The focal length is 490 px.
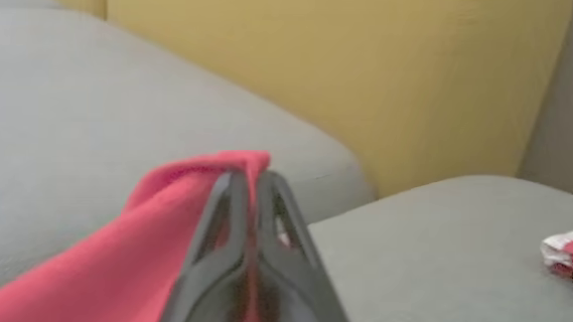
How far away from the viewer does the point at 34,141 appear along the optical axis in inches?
19.82

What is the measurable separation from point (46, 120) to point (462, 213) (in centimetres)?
45.7

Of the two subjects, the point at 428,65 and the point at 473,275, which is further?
the point at 428,65

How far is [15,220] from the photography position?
0.403 meters

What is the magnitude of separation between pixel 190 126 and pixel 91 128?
11.8 cm

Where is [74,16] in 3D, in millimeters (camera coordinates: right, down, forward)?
(-526, -359, 1169)

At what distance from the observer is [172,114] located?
619 millimetres

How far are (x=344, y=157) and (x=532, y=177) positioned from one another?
0.393 meters

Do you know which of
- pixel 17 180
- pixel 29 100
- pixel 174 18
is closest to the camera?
pixel 17 180

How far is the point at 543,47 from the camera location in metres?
0.713

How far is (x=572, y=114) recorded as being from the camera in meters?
0.803

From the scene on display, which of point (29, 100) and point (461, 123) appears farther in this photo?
point (461, 123)

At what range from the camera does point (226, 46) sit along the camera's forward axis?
0.945 metres

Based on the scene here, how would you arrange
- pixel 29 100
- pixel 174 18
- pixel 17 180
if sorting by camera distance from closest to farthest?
pixel 17 180 → pixel 29 100 → pixel 174 18

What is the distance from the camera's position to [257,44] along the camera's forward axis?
2.844 feet

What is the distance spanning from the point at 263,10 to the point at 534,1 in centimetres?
41.2

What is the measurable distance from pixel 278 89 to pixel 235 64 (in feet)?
0.441

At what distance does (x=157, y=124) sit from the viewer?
58.2cm

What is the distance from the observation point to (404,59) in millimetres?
647

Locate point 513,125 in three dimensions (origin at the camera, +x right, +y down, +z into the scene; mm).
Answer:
(332, -53, 746)

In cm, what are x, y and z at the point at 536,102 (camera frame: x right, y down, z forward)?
(38.3, -9.2, 78.2)

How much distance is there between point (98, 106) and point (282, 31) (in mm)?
343

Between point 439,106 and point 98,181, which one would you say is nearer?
point 98,181
